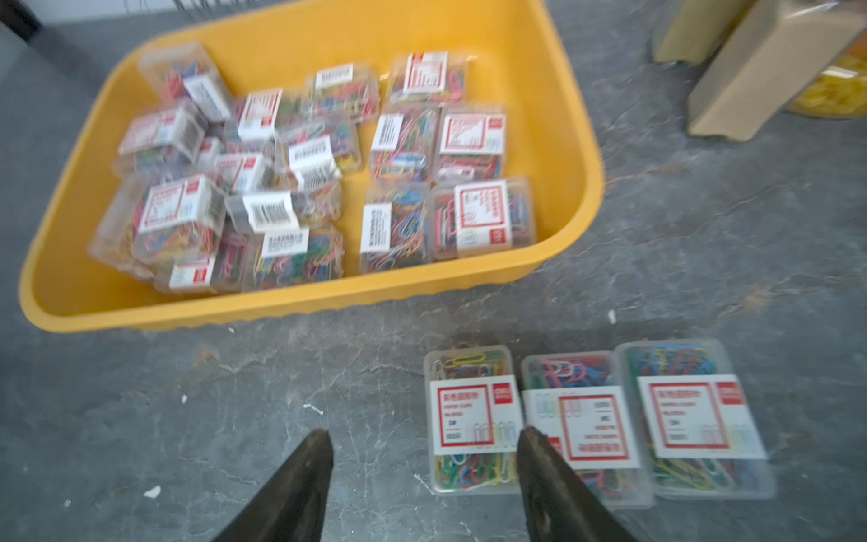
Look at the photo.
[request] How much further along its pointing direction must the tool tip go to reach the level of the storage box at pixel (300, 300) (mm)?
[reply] 69 mm
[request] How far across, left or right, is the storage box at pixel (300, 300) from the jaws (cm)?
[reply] left 6.4 cm
